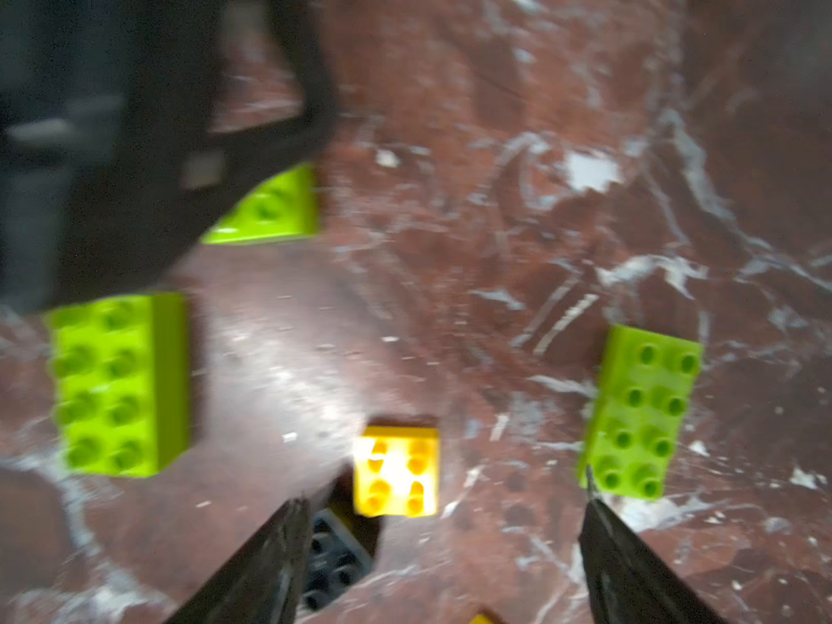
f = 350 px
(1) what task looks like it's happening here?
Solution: it looks like the gripper is about to pick up toy bricks, though nothing is clearly being held yet.
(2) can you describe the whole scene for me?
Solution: toy building bricks are spread over a shiny reddish-brown surface with white veins. there are lime green ones on the left and right, a yellow one and a black one near the bottom middle, and a bit of something yellow at the bottom edge. a blurry dark object fills the top left, and two dark gripper fingertips poke in from the bottom.
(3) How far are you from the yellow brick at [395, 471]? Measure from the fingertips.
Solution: 0.051 metres
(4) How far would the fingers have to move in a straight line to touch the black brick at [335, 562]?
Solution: 0.071 metres
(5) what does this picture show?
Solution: a few studded toy bricks in green, yellow and black scattered on a reddish-brown marbled surface, with gripper fingers at the bottom edge.
